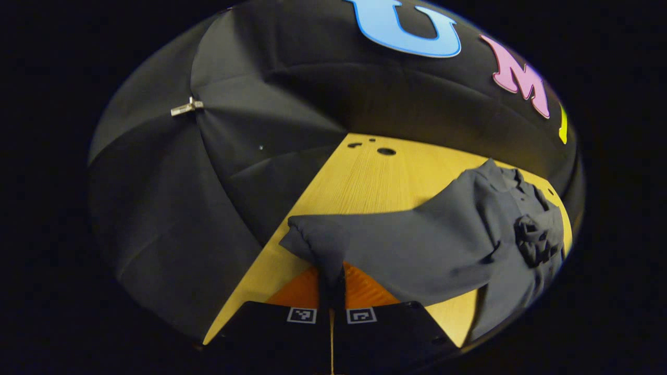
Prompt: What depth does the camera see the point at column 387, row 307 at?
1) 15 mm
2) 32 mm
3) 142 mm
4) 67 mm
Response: 4

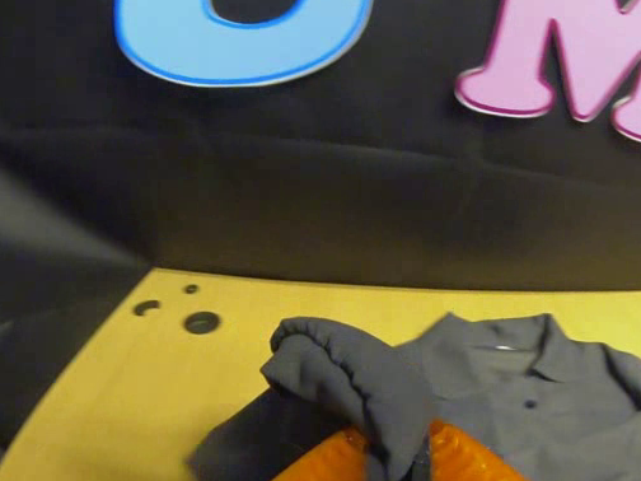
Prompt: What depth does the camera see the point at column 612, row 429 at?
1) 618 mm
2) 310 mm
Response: 2

